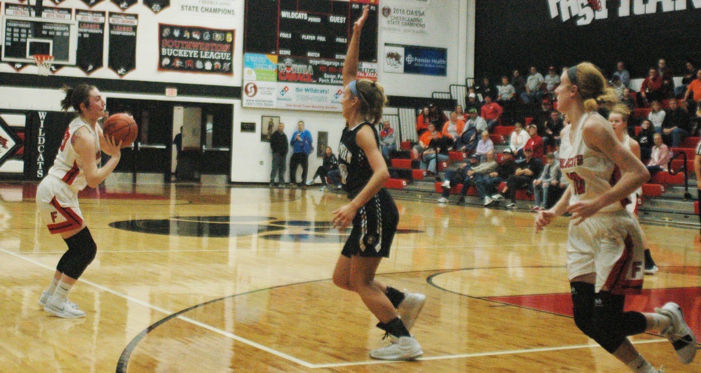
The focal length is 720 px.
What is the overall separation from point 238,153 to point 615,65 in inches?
411

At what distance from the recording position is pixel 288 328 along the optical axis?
4477 millimetres

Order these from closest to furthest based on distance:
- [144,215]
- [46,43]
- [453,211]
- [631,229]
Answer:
[631,229] < [144,215] < [453,211] < [46,43]

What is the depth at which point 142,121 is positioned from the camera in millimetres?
19828

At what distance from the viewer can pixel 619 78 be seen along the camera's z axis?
53.5 ft

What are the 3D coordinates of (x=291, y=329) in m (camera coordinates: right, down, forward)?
(-0.36, 0.88, 4.45)

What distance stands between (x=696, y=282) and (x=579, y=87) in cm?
403

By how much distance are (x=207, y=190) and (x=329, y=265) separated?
442 inches

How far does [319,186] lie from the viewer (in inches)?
833

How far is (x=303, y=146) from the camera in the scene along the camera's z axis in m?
20.5

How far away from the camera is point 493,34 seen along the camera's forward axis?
71.8 feet

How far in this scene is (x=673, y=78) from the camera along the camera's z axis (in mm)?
16547

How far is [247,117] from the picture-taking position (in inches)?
814

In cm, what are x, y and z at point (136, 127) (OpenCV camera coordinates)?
(-156, -43, 527)

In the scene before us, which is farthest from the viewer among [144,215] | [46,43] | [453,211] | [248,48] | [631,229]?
[248,48]

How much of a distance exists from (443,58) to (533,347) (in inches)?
750

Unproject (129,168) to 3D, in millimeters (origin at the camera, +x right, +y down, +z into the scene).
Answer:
(-6025, -492, 19719)

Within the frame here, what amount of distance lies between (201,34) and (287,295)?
15664 mm

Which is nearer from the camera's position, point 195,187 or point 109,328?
point 109,328

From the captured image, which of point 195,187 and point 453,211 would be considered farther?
point 195,187

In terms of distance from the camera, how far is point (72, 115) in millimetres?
17641

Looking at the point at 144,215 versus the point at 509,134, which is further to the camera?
the point at 509,134

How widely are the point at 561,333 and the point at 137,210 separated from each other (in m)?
8.83
